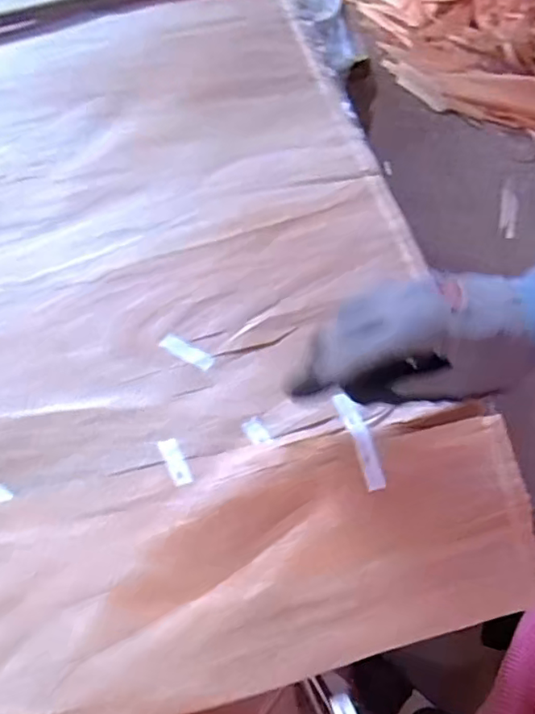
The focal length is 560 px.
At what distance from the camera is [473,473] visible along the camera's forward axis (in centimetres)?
42.4

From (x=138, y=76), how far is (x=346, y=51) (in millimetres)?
321

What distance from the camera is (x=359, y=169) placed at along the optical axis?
57.2cm

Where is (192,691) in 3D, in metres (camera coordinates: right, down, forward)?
(-0.051, 0.230, 0.353)

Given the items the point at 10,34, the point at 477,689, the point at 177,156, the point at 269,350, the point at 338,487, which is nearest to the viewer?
the point at 338,487

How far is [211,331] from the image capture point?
468 mm

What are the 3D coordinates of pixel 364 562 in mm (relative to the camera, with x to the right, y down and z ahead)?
(70, 149, 392)

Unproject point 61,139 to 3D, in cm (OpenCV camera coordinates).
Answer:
(-19.5, -19.9, 56.5)

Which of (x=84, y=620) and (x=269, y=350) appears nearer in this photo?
(x=84, y=620)

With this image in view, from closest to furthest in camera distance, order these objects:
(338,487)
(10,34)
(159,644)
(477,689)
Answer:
(159,644)
(338,487)
(10,34)
(477,689)

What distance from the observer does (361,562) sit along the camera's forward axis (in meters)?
0.39

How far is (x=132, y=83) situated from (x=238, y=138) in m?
0.12

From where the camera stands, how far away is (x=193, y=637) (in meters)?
0.37

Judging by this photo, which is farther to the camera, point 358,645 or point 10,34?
point 10,34

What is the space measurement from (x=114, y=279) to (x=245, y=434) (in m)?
0.18

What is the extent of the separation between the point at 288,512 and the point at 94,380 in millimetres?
184

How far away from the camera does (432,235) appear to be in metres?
1.58

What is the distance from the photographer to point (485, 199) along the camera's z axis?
5.319 feet

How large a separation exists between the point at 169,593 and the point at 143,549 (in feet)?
0.12

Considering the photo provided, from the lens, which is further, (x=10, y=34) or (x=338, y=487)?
(x=10, y=34)

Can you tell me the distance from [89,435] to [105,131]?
1.023 feet

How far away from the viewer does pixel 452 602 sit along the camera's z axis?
0.39 meters

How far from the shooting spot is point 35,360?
44.9 centimetres
